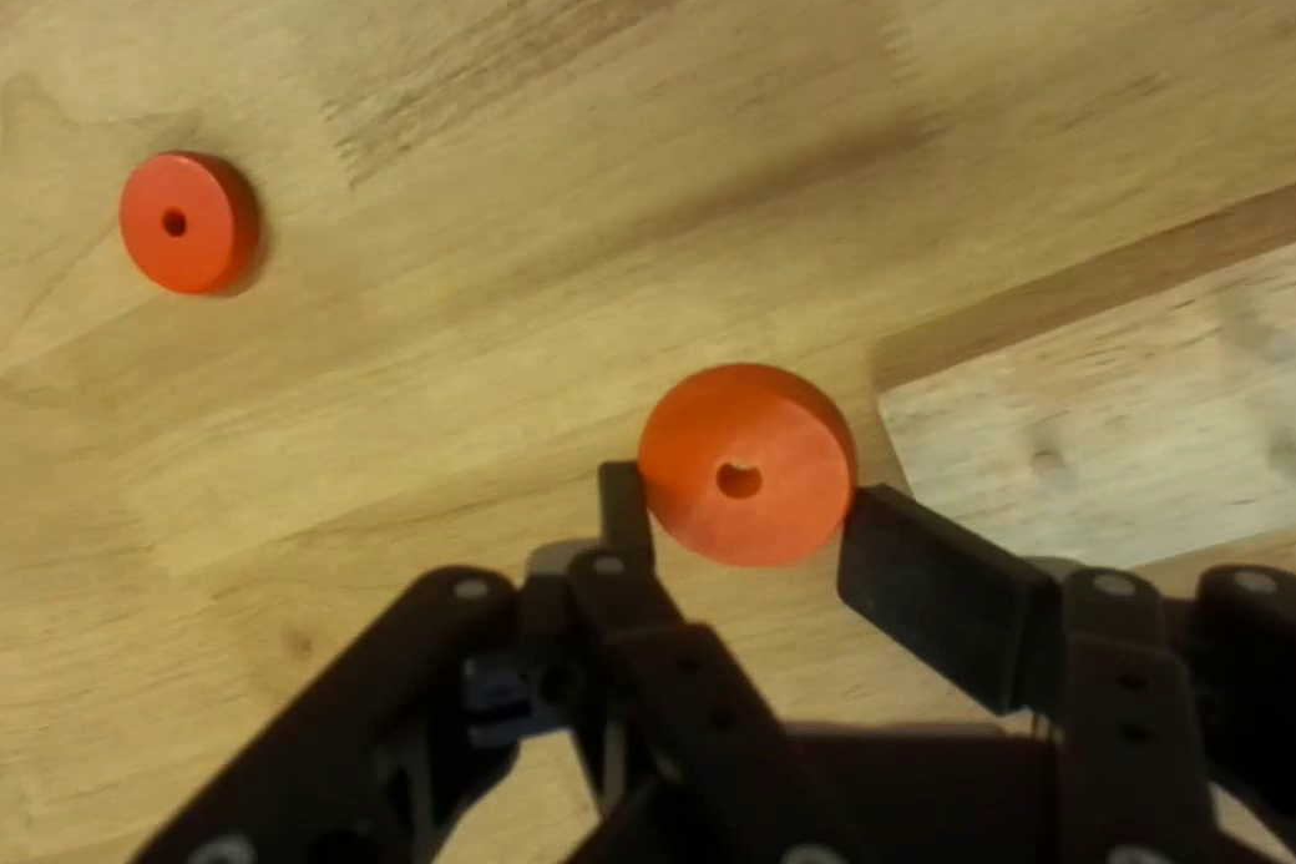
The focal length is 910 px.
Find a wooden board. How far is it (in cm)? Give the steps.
Position in the image: (1155, 432)
Opposite edges: (1123, 304), (1209, 545)
Span in pixels = √((1209 − 1123)² + (545 − 304)²) = 256 px
Actual span ≈ 5.4 cm
Distance from the camera = focal length × actual span / span in pixels = 910 × 5.4 / 256 = 19.2 cm
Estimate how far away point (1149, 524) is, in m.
0.191
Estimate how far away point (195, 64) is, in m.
0.240
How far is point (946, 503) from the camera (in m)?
0.201
